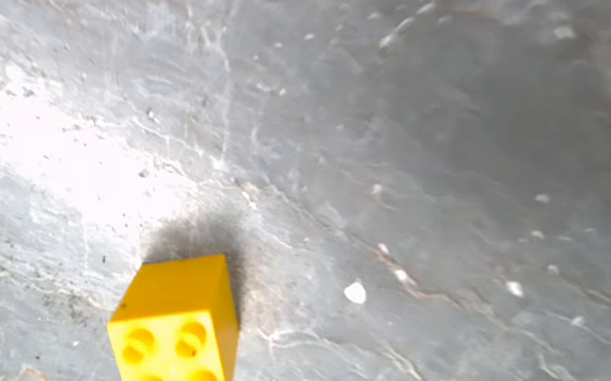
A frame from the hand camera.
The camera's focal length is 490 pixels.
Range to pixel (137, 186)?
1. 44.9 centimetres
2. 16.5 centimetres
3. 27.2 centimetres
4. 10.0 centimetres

2. 16.5 centimetres

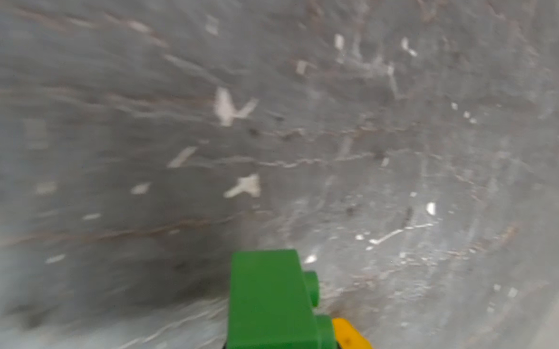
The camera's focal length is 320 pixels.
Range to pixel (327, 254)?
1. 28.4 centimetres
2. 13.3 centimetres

2. 13.3 centimetres

